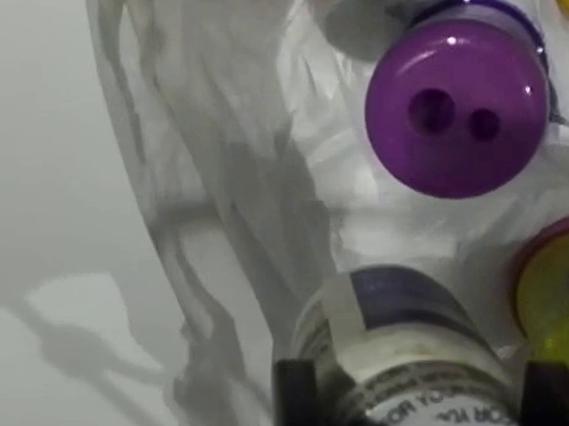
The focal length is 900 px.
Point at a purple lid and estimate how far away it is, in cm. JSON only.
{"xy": [461, 90], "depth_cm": 21.9}
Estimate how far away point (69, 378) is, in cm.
36.1
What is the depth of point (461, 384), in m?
0.153
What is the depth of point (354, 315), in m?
0.182
